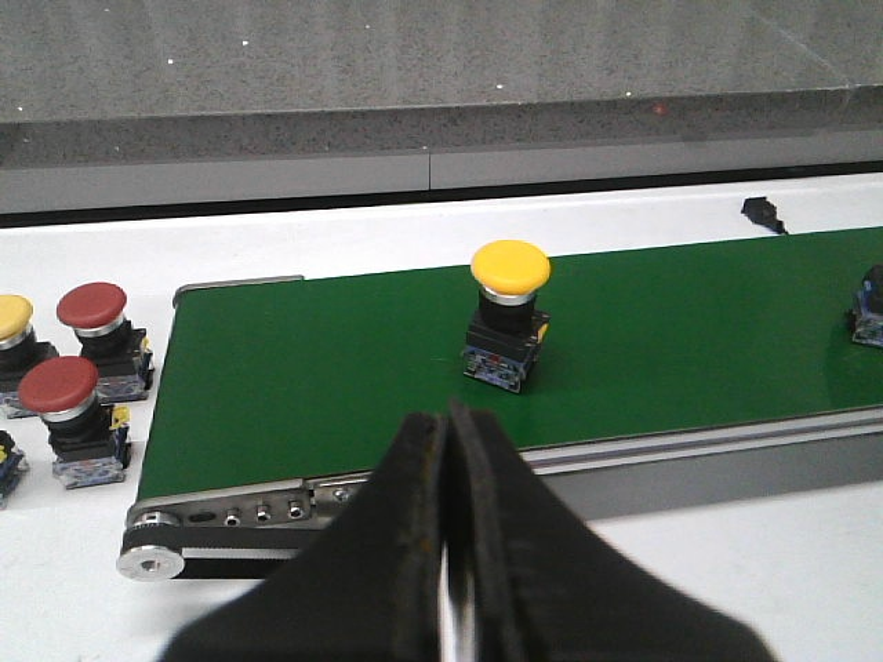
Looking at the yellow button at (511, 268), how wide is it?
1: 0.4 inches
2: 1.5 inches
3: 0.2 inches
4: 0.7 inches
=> 2: 1.5 inches
